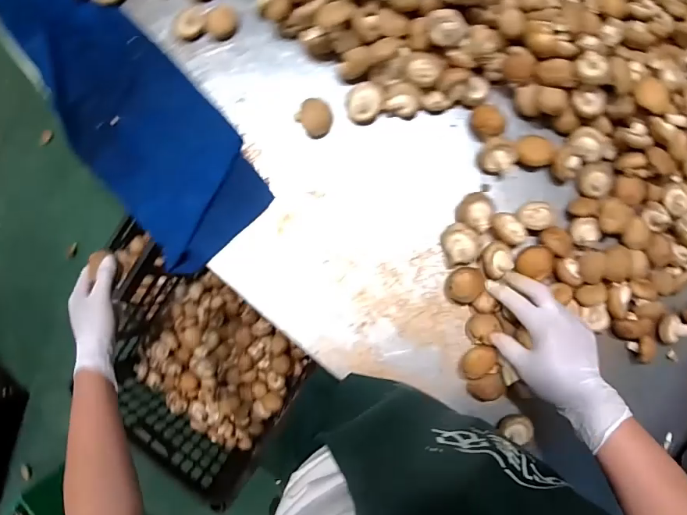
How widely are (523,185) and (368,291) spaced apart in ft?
0.71

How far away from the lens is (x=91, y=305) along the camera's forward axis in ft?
1.59

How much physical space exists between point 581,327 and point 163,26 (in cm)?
59.7

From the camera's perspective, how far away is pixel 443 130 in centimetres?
53.6

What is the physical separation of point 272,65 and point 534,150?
1.035 feet

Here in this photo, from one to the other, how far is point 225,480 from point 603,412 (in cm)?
71.1

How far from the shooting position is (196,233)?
0.52 m

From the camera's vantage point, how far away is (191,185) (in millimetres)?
516

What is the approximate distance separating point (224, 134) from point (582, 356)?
0.45 m

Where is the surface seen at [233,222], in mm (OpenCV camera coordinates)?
(-122, -39, 522)

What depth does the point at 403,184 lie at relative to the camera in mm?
529

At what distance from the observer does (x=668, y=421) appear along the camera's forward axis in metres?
0.54

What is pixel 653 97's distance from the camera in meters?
0.44

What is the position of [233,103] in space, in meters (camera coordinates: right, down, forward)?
(-0.131, -0.176, 0.526)

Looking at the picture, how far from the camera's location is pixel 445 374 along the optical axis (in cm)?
51.2

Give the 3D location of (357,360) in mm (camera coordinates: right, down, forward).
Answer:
(14, 111, 514)

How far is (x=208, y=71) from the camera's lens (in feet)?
1.73
